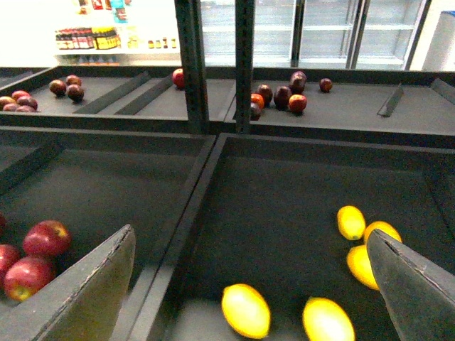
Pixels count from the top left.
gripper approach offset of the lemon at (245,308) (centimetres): 20
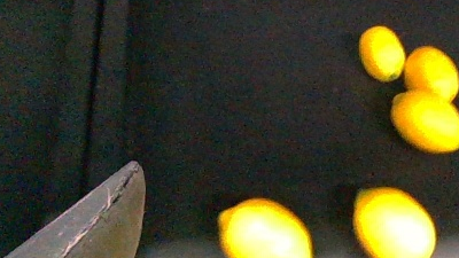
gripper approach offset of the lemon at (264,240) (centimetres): 19
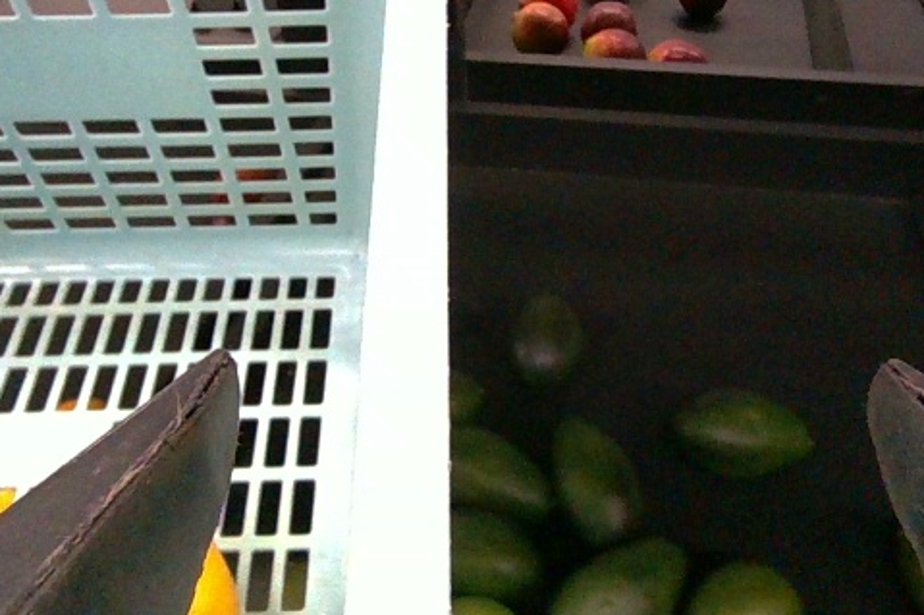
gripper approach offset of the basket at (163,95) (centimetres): 21
